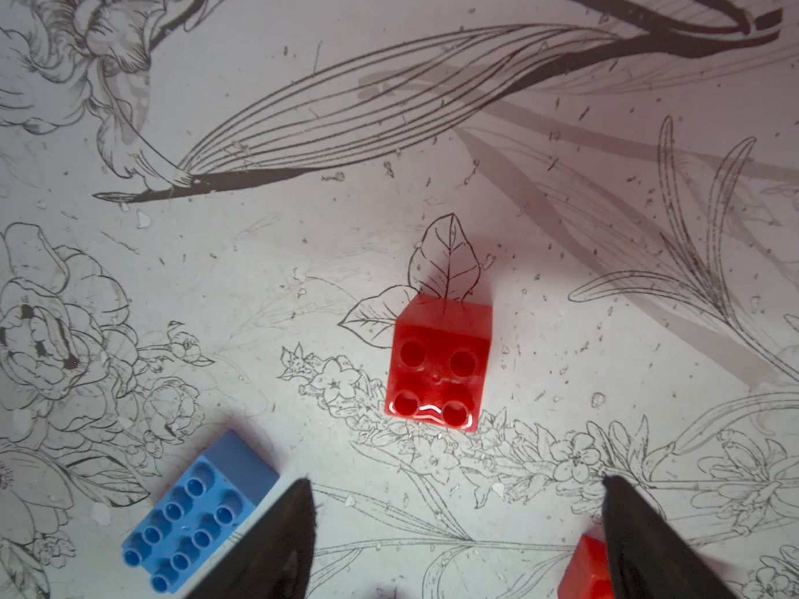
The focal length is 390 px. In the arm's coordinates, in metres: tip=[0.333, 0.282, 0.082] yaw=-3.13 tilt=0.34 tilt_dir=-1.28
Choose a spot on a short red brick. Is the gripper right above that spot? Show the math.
Short red brick: at (439, 360)
Spot straight below the gripper: (469, 433)
Gap right in the picture ≈ -0.010 m
Gap up in the picture ≈ 0.022 m
Picture right, in the arm's axes = (cos(yaw), sin(yaw)) = (cos(-3.13), sin(-3.13)) = (-1.000, -0.012)
Picture up, in the arm's axes = (-sin(yaw), cos(yaw)) = (0.012, -1.000)
Move = gap right · picture right + gap up · picture up = -0.010 · (-1.000, -0.012) + 0.022 · (0.012, -1.000) = (0.010, -0.022) m
Target = tip + move = (0.333, 0.282) + (0.010, -0.022) = (0.343, 0.260) m
Distance to move = √(0.010² + (-0.022)²) = 0.024 m
Lined up (within 0.02 m)? 0.024 ≥ 0.02, so no
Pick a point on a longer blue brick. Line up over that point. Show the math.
Longer blue brick: at (199, 511)
Spot straight below the gripper: (469, 433)
Gap right in the picture ≈ -0.117 m
Gap up in the picture ≈ -0.052 m
Picture right, in the arm's axes = (cos(yaw), sin(yaw)) = (cos(-3.13), sin(-3.13)) = (-1.000, -0.012)
Picture up, in the arm's axes = (-sin(yaw), cos(yaw)) = (0.012, -1.000)
Move = gap right · picture right + gap up · picture up = -0.117 · (-1.000, -0.012) + (-0.052) · (0.012, -1.000) = (0.116, 0.053) m
Target = tip + move = (0.333, 0.282) + (0.116, 0.053) = (0.449, 0.335) m
Distance to move = √(0.116² + 0.053²) = 0.128 m
Lined up before moving (within 0.02 m)? 0.128 ≥ 0.02, so no
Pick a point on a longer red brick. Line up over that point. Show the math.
Longer red brick: at (587, 588)
Spot straight below the gripper: (469, 433)
Gap right in the picture ≈ 0.047 m
Gap up in the picture ≈ -0.074 m
Picture right, in the arm's axes = (cos(yaw), sin(yaw)) = (cos(-3.13), sin(-3.13)) = (-1.000, -0.012)
Picture up, in the arm's axes = (-sin(yaw), cos(yaw)) = (0.012, -1.000)
Move = gap right · picture right + gap up · picture up = 0.047 · (-1.000, -0.012) + (-0.074) · (0.012, -1.000) = (-0.048, 0.073) m
Target = tip + move = (0.333, 0.282) + (-0.048, 0.073) = (0.285, 0.355) m
Distance to move = √((-0.048)² + 0.073²) = 0.087 m
Lined up before moving (within 0.02 m)? 0.087 ≥ 0.02, so no
